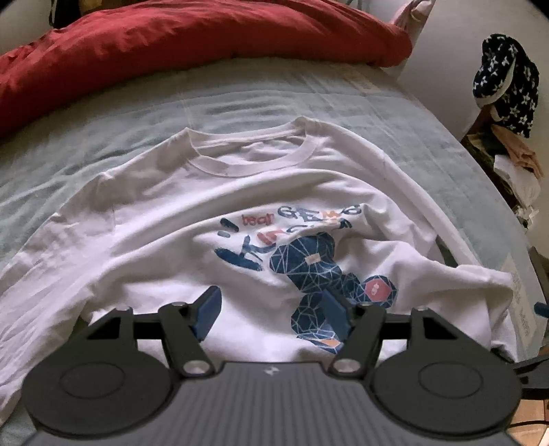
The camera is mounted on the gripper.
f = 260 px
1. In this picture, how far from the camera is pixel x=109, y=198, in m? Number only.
0.232
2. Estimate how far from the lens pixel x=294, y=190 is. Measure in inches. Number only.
10.4
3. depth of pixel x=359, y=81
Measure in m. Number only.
0.493
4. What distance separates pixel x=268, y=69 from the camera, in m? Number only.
0.430
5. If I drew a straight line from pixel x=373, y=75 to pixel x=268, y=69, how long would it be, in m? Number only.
0.309
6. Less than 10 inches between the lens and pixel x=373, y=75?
no
